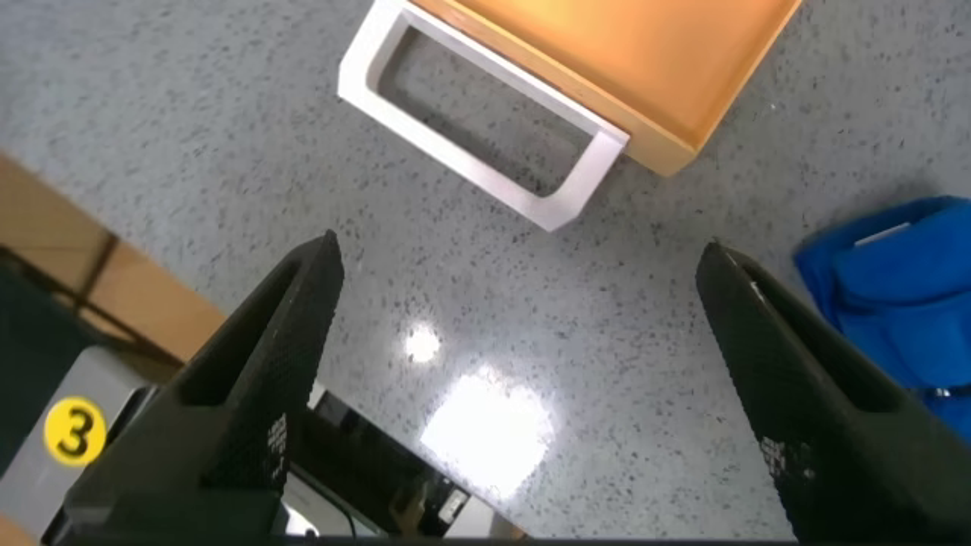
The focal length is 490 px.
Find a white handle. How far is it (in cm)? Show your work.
Location: (554, 210)
Edges: (355, 38), (595, 187)
Size in the image = sqrt((595 - 355)^2 + (187 - 38)^2) = 282 px
Actual size: about 14.5 cm
Distance from the camera = focal length * actual size / size in the image = 490 * 14.5 / 282 = 25.2 cm
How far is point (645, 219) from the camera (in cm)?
26.8
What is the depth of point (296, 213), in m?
0.30
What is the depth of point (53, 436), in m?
0.35
